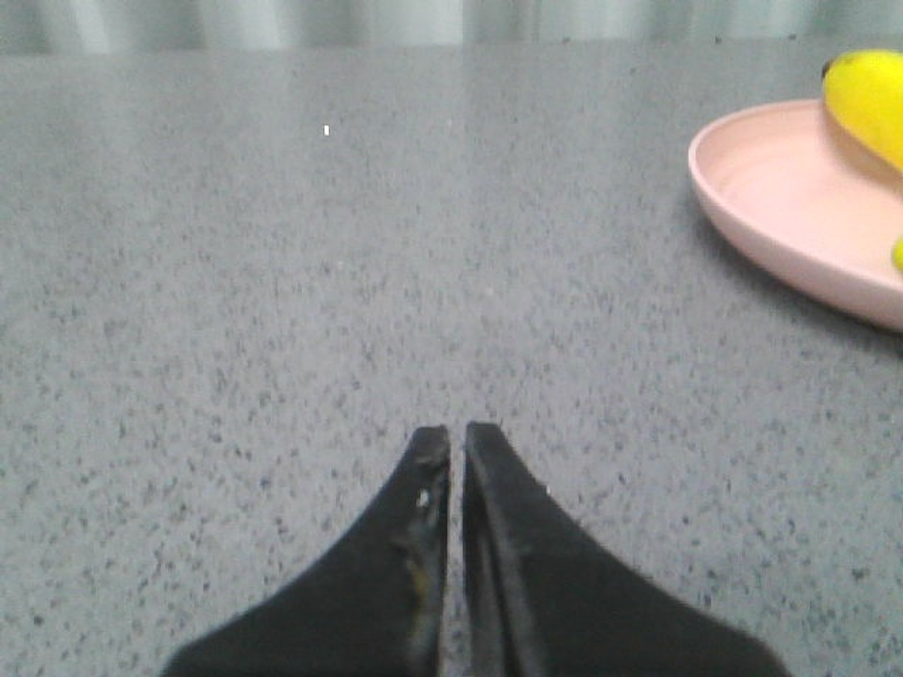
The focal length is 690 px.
In image terms, the vertical direction the banana at (864, 81) must move to reach the plate at (788, 186) is down.
Side of the gripper the plate at (788, 186) is on (as seen in the image): right
Horizontally, the gripper falls on this side of the banana at (864, 81) in the photo: left
